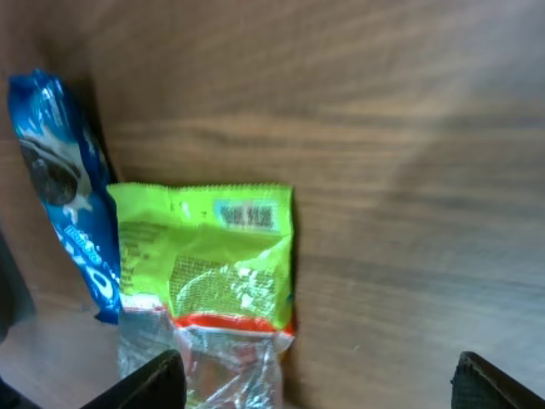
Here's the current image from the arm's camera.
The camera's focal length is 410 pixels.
**To blur out the blue Oreo pack for privacy, which half of the image can stay sharp, left or right?
A: left
B: right**
B

**Quick one, camera's view: which side of the packet @ x=204, y=236 is farther from the gripper, right or left?
A: left
B: right**
A

**If the gripper swept sideways toward the blue Oreo pack, which of its sides, right or left, would the gripper reach first, as seen from the camera?
A: right
B: left**
A

